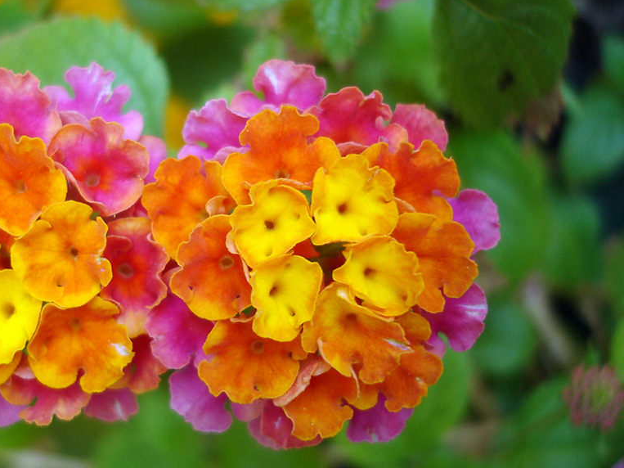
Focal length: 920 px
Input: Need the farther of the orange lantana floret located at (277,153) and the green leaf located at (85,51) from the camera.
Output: the green leaf
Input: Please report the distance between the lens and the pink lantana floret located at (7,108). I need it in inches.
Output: 2.6 in
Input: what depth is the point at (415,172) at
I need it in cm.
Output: 6.4 cm
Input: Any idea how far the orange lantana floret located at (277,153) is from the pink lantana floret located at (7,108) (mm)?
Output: 20 mm
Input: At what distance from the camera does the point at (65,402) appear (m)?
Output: 0.066 m
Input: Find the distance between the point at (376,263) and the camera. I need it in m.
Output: 0.061 m
